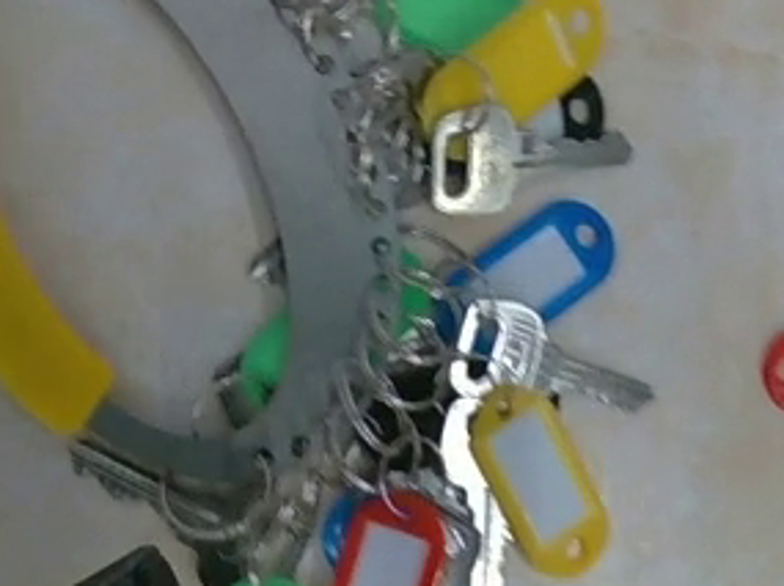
Two claims: the yellow-tagged key seen at (526, 452) is to the left of the red-tagged key seen at (397, 548), or the yellow-tagged key seen at (526, 452) is to the right of the red-tagged key seen at (397, 548), from the camera's view. Which direction appears in the true claim: left or right?
A) right B) left

A) right

Going straight to the red-tagged key seen at (397, 548) from the yellow-tagged key seen at (526, 452), does the wrist move toward the image's right or left side?
A) left B) right

A) left

Tearing strips off a print of this image starting at its bottom, which of the red-tagged key seen at (397, 548) or the yellow-tagged key seen at (526, 452) is torn away first?
A) the yellow-tagged key B) the red-tagged key

B) the red-tagged key

With y measured upward from the image's bottom edge, is the y of the red-tagged key seen at (397, 548) greater than the y of the yellow-tagged key seen at (526, 452)?
A) no B) yes

A) no

